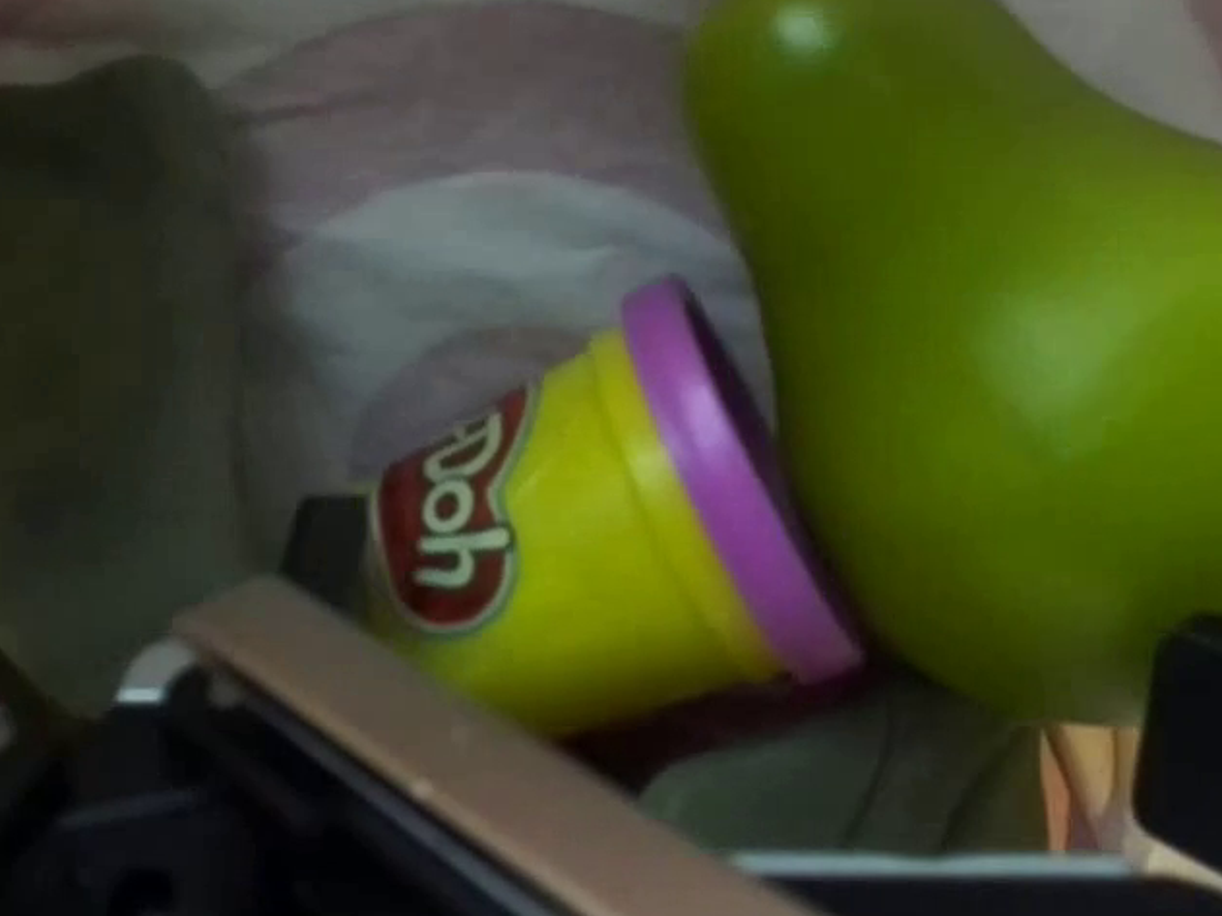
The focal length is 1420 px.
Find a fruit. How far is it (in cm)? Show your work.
Pixel: (1106, 384)
Edges: (856, 602), (1159, 125)
Span in the image = √((1159 - 856)² + (602 - 125)²) = 565 px
True span ≈ 5.6 cm
Depth = focal length · true span / span in the image = 1420 · 5.6 / 565 = 14.1 cm
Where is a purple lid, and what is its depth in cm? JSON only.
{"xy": [709, 423], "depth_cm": 14.4}
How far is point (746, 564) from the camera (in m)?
0.143
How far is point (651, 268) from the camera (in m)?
0.191
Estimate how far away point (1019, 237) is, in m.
0.133
